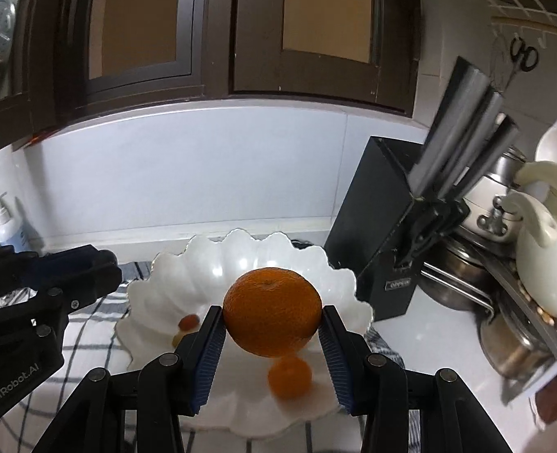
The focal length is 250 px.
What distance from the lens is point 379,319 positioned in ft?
1.054

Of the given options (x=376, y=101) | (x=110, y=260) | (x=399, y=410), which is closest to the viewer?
(x=399, y=410)

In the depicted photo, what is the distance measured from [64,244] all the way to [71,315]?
158 mm

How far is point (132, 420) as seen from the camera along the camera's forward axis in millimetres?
175

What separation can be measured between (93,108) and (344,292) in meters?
0.551

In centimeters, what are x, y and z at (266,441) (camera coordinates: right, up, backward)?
(-1.0, -21.1, -18.2)

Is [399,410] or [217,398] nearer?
[399,410]

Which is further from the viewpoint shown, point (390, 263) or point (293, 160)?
point (293, 160)

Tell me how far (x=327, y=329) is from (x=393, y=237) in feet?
0.601

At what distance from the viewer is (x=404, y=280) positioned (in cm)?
29.5

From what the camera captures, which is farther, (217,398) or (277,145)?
(277,145)

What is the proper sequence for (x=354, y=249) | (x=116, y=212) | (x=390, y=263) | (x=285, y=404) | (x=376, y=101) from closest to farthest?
(x=285, y=404) → (x=390, y=263) → (x=354, y=249) → (x=116, y=212) → (x=376, y=101)

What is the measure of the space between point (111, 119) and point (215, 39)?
20.2 centimetres

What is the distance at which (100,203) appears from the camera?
0.346 metres

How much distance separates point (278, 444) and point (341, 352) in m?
0.195

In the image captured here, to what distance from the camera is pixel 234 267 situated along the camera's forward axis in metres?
0.360

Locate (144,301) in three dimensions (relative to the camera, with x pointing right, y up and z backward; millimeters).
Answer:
(-164, -89, -268)

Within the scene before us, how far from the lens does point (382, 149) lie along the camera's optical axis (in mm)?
254

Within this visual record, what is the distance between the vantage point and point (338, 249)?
14.82 inches

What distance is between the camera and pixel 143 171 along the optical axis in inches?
13.36

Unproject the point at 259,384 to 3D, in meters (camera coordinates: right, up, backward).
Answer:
(-0.019, -0.169, -0.234)

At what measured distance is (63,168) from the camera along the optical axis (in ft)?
0.968

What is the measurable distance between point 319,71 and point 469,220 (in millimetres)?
336
